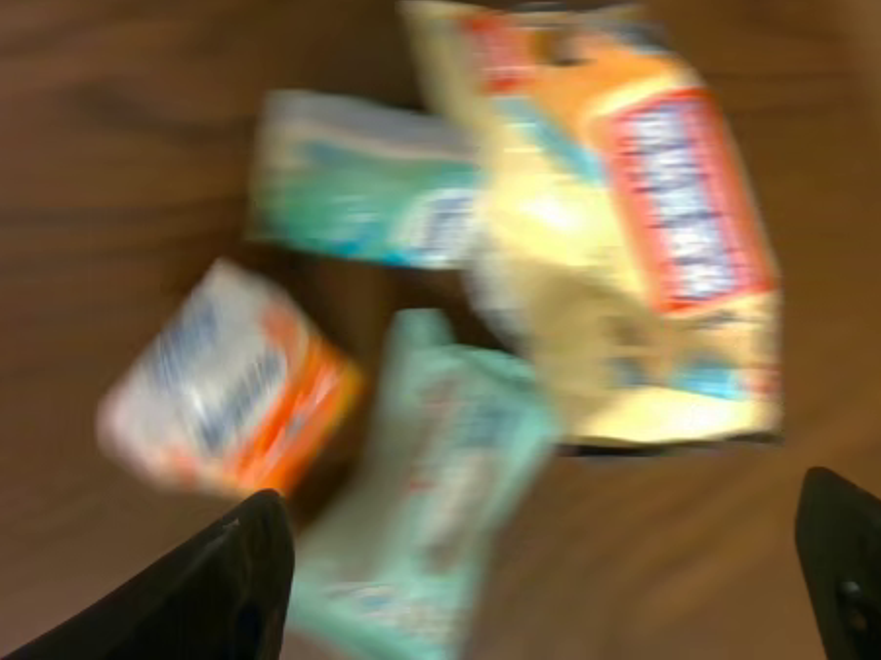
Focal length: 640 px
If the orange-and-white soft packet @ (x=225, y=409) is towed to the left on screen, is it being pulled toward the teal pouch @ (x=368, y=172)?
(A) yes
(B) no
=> B
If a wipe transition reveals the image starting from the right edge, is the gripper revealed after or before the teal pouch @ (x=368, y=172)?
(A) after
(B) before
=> B
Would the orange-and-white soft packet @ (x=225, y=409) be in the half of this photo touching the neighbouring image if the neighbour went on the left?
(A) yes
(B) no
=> A
